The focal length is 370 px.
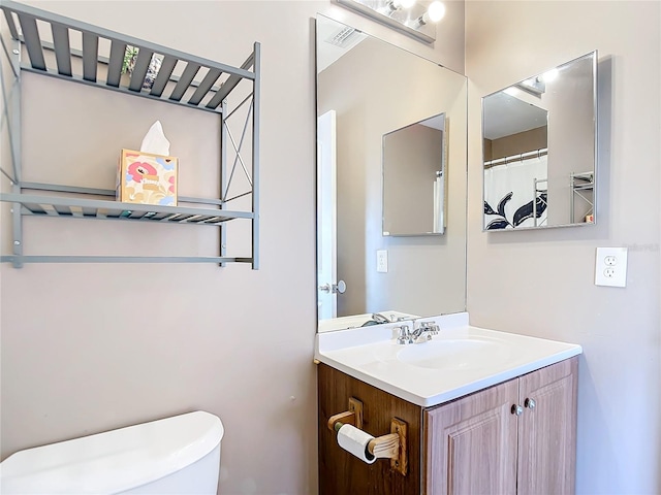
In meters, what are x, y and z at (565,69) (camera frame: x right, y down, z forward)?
(0.81, -0.62, 1.27)

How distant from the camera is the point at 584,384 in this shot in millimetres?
1248

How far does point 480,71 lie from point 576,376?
1.25m

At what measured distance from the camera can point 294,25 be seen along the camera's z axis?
1.18 m

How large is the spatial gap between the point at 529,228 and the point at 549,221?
0.25 feet

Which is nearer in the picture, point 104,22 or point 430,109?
point 104,22

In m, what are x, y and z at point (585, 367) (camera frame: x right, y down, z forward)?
(0.86, 0.41, 1.25)

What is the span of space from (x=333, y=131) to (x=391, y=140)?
32 centimetres

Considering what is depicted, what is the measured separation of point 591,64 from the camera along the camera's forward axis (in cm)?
119

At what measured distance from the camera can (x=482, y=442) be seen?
3.20ft

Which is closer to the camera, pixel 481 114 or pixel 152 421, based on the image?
pixel 152 421

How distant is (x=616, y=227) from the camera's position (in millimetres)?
1168

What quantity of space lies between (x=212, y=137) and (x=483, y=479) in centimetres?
119

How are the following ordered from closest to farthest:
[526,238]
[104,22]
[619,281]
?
[104,22] → [619,281] → [526,238]

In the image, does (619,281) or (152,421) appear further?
(619,281)

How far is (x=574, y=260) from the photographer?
1270mm

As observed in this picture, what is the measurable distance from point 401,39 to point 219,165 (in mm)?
928

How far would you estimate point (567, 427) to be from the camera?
3.96ft

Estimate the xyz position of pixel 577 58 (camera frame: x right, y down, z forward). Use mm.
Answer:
(836, -640, 1240)

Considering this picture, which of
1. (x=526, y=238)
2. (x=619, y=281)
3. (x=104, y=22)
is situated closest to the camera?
(x=104, y=22)

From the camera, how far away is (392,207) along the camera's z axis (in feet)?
4.86

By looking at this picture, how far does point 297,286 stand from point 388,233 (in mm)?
475

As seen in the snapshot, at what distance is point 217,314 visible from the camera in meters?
1.04
